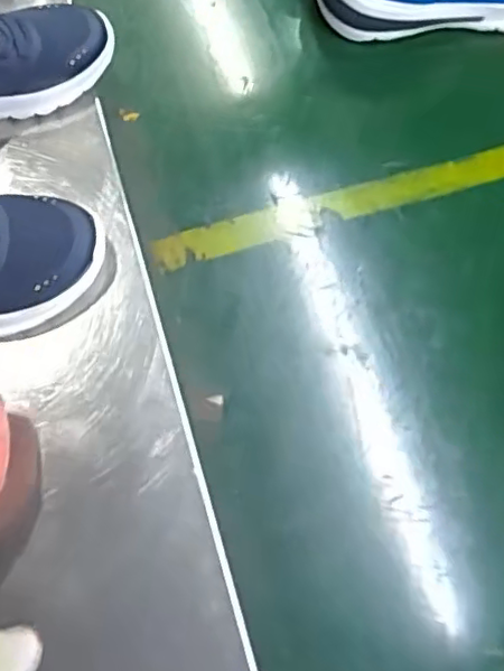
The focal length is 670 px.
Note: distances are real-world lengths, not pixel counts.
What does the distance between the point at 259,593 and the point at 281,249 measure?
0.688 feet

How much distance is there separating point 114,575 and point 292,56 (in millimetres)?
398

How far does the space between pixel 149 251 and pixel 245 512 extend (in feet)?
0.572

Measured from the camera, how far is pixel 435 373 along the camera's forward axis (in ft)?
1.625

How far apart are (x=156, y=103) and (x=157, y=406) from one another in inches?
9.29

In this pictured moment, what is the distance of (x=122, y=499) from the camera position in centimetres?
42.1

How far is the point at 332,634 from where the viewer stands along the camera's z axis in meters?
0.450

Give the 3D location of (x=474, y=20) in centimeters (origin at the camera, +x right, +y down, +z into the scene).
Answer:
(19.0, -26.7, 54.2)

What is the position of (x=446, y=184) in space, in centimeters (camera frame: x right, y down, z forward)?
(14.8, -12.0, 52.1)

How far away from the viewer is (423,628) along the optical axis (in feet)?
1.531

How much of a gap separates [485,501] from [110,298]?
0.270 metres

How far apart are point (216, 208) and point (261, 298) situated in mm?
72

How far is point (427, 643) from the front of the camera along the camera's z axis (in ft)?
1.527

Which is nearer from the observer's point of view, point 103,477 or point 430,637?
point 103,477

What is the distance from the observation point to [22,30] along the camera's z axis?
0.391 meters

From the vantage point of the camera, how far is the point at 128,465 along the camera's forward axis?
423 millimetres

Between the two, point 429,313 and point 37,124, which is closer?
point 37,124

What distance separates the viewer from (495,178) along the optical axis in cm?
52.9

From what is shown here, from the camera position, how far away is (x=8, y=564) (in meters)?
0.406

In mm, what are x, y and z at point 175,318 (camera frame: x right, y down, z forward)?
(-54, -15, 468)

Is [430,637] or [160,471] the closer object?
[160,471]
